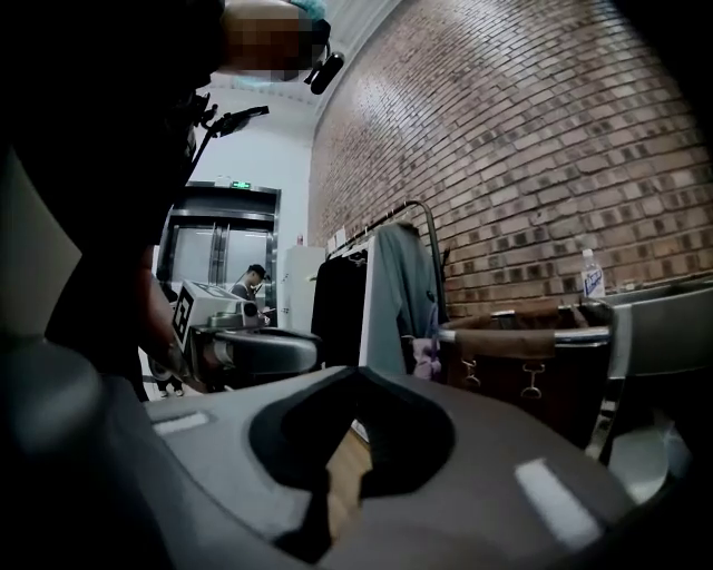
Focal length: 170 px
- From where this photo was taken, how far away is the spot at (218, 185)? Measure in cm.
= 229.4
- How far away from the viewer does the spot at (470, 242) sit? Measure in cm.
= 63.6
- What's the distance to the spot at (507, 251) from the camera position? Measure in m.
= 0.509
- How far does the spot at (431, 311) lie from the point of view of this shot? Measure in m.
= 0.545
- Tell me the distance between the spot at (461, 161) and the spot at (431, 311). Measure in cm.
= 72.5
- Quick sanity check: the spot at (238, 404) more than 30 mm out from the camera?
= Yes.
